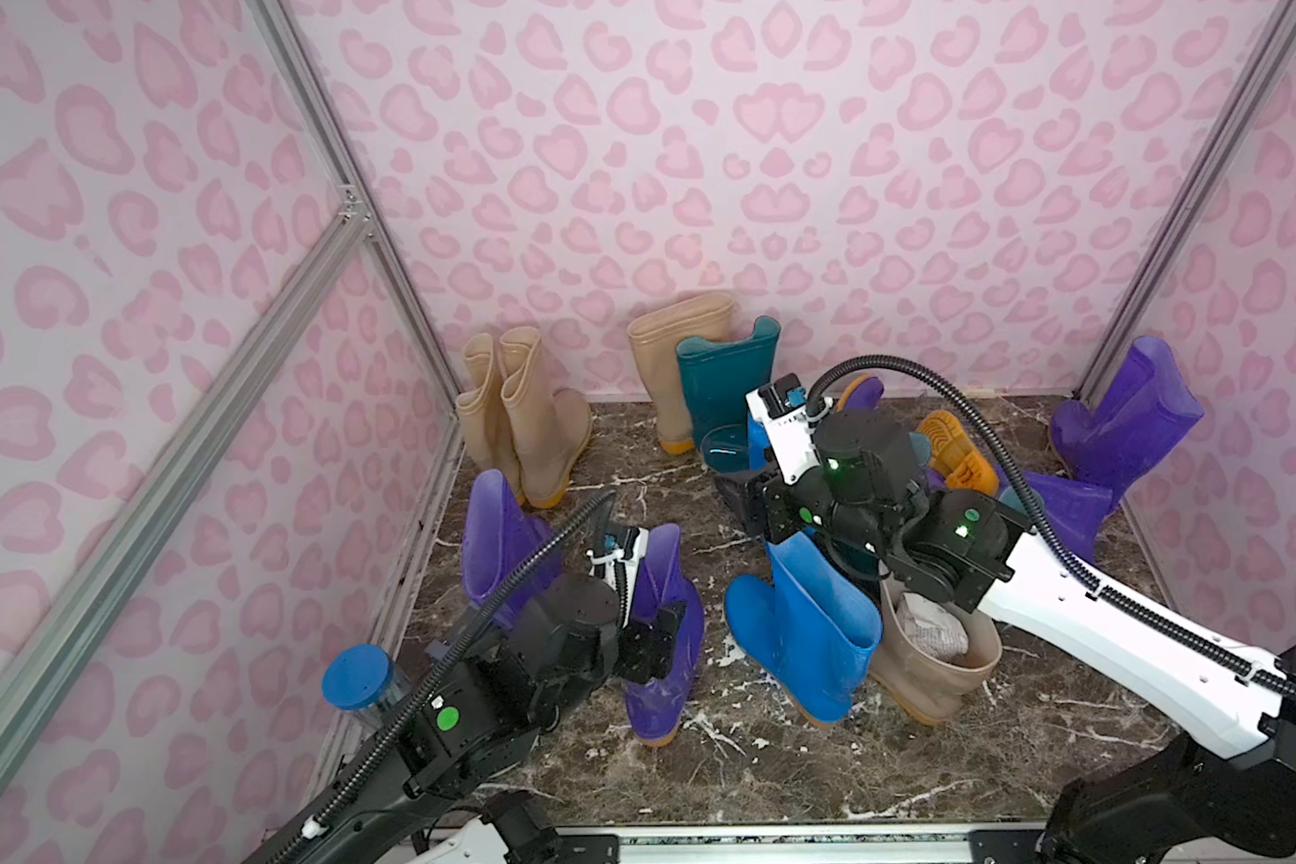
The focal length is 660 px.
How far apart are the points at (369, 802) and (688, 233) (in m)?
0.839
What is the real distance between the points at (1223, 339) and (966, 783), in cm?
71.0
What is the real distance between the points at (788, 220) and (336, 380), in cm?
69.9
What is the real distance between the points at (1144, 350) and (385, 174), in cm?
110.5
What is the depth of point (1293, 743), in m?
0.395
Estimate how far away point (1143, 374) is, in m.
0.908
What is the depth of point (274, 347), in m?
0.755
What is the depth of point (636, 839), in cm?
78.5
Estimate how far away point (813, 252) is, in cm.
104.4
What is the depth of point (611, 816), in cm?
79.3
